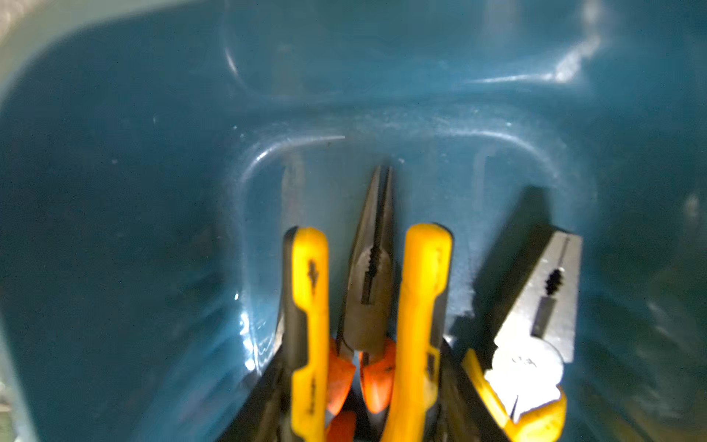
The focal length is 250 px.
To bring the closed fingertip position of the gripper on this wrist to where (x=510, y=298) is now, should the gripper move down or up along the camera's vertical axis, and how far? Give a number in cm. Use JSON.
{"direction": "up", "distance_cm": 2.4}

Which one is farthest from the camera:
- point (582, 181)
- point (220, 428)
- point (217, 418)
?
point (217, 418)

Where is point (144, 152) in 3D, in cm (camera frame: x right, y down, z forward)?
(-6.1, -1.6, 7.1)

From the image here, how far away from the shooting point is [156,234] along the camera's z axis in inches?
3.36

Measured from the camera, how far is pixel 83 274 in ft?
0.223

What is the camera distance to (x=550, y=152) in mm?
80

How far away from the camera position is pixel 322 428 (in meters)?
0.070

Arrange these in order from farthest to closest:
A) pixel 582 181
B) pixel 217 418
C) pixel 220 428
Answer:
pixel 217 418 → pixel 582 181 → pixel 220 428

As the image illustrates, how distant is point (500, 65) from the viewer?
69 millimetres

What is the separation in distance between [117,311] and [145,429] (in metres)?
0.039

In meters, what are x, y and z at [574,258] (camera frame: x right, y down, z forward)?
(0.065, 0.012, 0.074)

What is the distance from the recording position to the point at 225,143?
0.297ft

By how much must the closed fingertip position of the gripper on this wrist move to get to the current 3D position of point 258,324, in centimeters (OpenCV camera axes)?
(-4.7, -0.1, 2.3)

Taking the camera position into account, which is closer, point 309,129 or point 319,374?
point 319,374

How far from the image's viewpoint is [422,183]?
91 millimetres

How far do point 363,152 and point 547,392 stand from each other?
0.324ft

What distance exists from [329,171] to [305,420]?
75 millimetres

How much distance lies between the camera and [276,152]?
0.100m

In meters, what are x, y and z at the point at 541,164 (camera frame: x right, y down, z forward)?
(0.061, -0.015, 0.081)

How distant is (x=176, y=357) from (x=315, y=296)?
0.228ft

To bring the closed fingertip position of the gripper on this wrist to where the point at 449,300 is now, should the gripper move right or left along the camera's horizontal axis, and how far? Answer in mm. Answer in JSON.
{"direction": "right", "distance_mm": 37}

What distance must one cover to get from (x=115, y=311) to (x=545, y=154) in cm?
14.3

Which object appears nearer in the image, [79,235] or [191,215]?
[79,235]

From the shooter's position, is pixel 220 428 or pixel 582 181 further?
pixel 582 181

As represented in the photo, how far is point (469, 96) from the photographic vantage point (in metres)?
0.080

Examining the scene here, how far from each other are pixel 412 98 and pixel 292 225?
0.213 feet

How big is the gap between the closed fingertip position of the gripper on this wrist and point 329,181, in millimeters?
63
